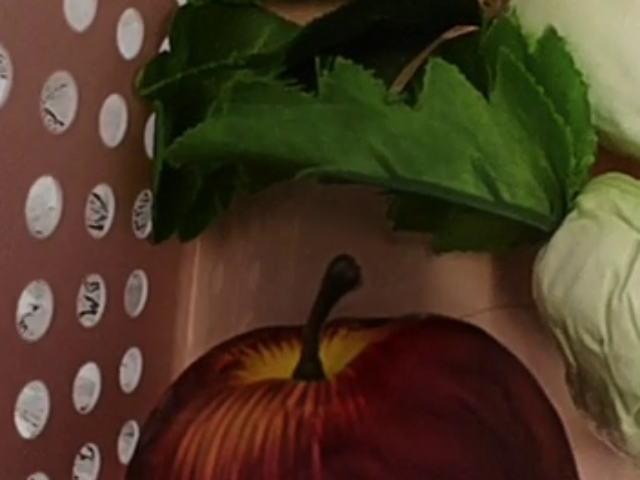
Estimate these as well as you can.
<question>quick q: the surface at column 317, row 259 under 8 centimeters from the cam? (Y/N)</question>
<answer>N</answer>
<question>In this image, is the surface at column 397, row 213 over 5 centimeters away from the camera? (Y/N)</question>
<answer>Y</answer>
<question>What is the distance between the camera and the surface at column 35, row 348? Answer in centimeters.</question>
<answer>About 8.1 centimeters</answer>
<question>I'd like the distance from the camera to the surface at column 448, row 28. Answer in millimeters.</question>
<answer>About 101 millimeters</answer>
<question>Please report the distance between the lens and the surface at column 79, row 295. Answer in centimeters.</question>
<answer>About 9.2 centimeters</answer>
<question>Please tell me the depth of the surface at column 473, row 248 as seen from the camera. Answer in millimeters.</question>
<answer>About 112 millimeters</answer>
